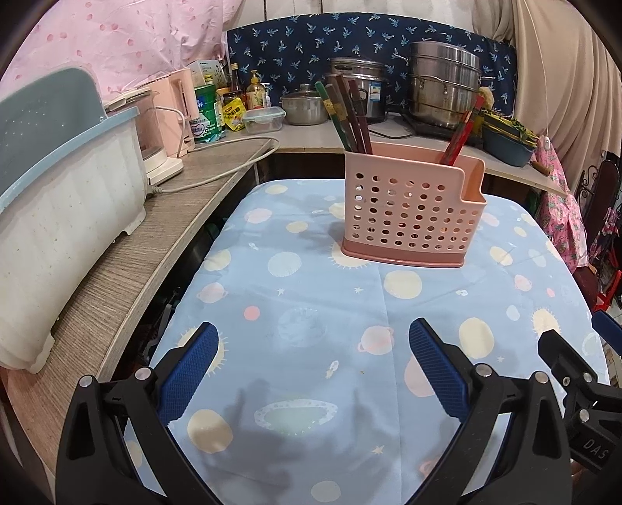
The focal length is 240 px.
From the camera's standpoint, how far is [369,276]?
11.67 inches

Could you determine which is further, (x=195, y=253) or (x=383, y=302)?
(x=195, y=253)

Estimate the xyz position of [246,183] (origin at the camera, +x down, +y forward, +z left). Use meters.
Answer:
(-0.175, 0.578, 0.166)

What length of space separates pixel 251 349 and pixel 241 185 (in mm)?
424

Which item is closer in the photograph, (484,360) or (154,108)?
(484,360)

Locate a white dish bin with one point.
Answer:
[58, 217]

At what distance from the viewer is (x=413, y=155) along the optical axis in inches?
10.66

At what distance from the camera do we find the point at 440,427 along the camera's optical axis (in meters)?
0.15

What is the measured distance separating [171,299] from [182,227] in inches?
9.14

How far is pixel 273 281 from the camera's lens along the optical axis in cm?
30.1

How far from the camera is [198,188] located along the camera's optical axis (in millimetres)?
380

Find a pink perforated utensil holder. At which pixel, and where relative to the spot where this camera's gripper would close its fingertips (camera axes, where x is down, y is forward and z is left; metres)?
[413,211], offset (-0.081, 0.128, -0.118)

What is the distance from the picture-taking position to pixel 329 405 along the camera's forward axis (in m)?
0.18

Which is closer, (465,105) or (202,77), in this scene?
(465,105)

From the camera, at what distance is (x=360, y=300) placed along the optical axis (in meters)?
0.27

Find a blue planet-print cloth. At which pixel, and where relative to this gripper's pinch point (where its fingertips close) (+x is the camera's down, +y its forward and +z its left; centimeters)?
(311, 310), offset (3.2, 13.5, 0.1)

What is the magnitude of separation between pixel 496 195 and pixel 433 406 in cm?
84.2

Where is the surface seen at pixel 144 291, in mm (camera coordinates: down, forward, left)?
(44, 212, 182)

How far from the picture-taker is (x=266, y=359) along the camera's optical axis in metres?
0.22

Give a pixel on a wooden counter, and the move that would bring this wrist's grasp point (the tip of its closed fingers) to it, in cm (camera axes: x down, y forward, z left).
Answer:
(155, 232), offset (-6.2, 15.9, 22.4)

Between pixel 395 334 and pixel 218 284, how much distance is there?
0.748ft
